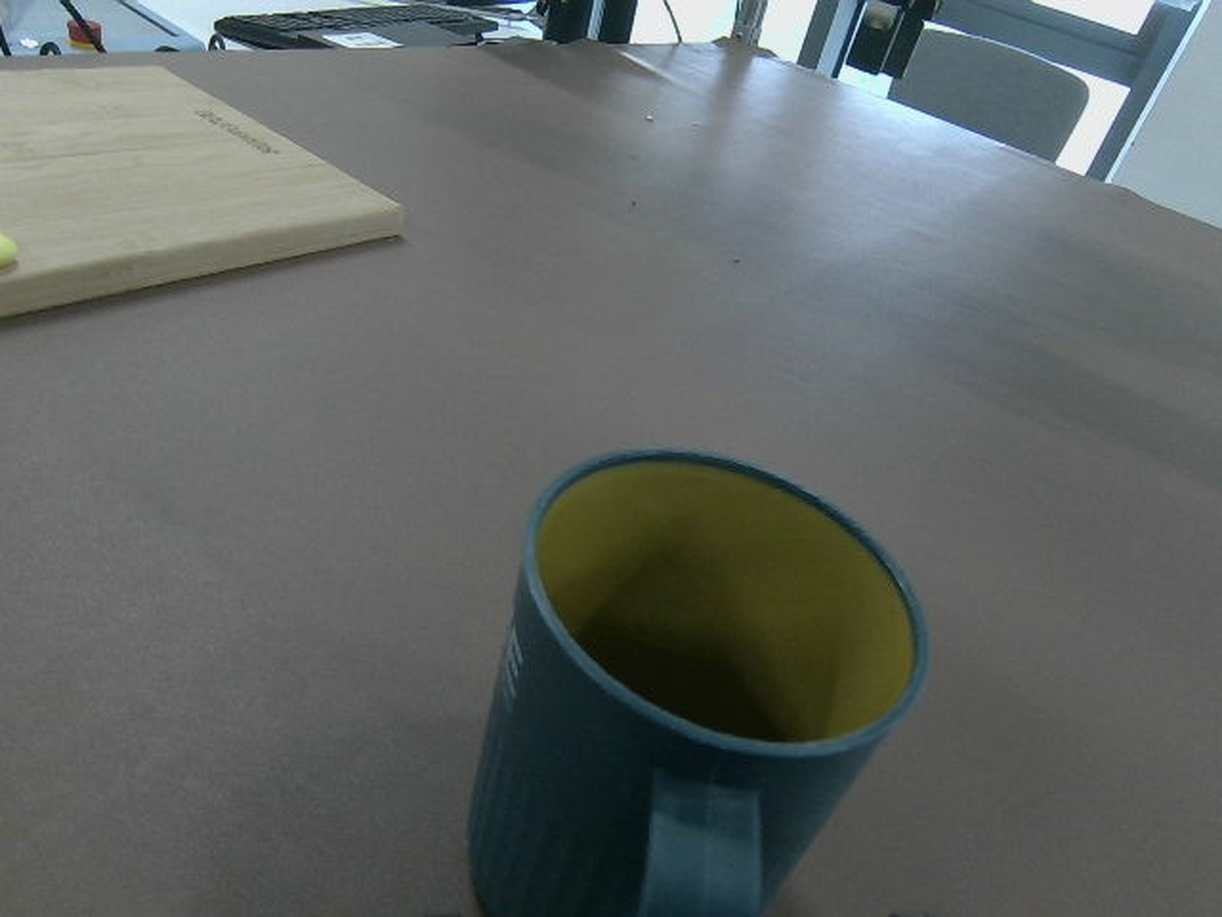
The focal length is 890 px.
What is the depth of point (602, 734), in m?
0.149
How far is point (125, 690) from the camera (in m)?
0.232
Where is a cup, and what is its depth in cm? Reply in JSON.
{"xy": [715, 654], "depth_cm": 22.8}
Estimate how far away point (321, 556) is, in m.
0.287
